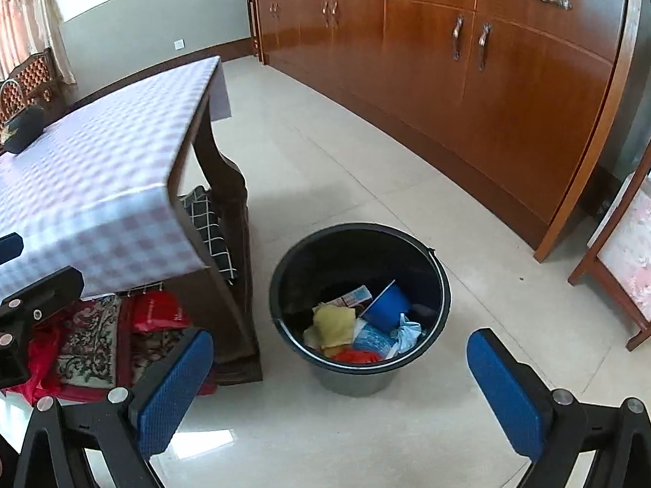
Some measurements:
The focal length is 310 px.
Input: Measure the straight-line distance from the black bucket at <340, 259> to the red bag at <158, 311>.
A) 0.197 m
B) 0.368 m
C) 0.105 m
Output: B)
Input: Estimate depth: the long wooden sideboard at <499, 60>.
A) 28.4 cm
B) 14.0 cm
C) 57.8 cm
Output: C)
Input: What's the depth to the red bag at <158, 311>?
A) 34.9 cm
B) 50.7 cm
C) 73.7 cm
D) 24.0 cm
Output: B)
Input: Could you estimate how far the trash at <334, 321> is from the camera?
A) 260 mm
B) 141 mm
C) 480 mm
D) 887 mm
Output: C)
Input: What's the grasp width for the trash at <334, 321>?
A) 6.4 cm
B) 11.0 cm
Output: A)
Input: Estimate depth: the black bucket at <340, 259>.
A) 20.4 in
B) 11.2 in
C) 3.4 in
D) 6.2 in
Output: A)
